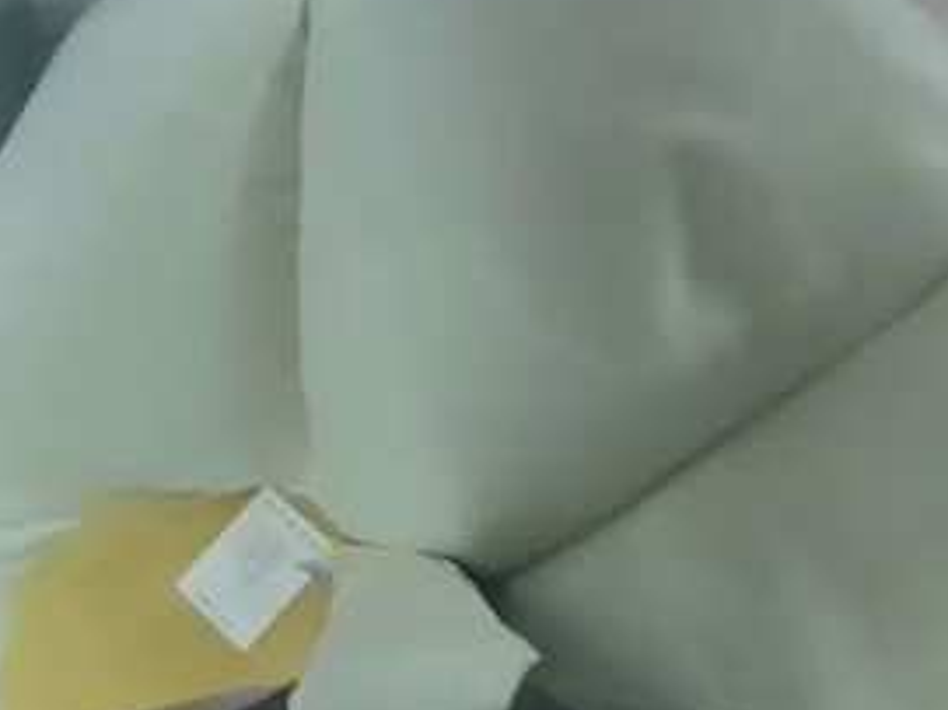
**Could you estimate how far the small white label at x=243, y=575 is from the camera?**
Somewhere near 0.334 meters.

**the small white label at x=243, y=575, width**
I'd put it at 0.063 meters.

